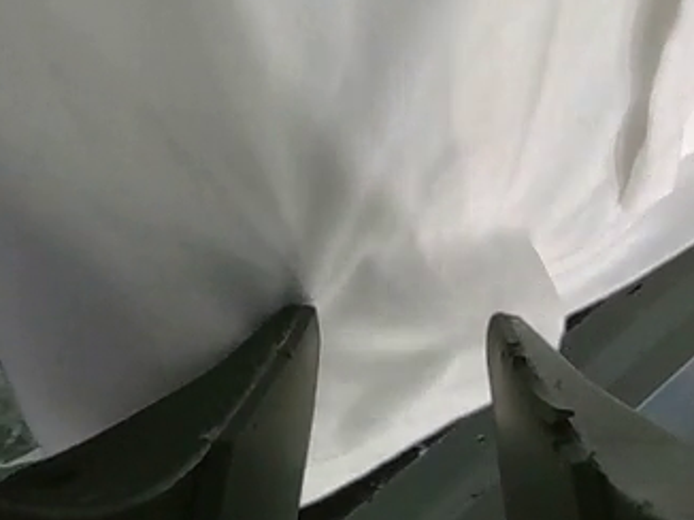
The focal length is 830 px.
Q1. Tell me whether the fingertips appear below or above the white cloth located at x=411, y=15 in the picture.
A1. The fingertips appear below the white cloth located at x=411, y=15 in the picture.

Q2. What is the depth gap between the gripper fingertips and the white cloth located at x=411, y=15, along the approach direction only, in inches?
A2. About 0.8 inches, forward only.

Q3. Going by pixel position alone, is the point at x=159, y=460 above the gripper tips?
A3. No.

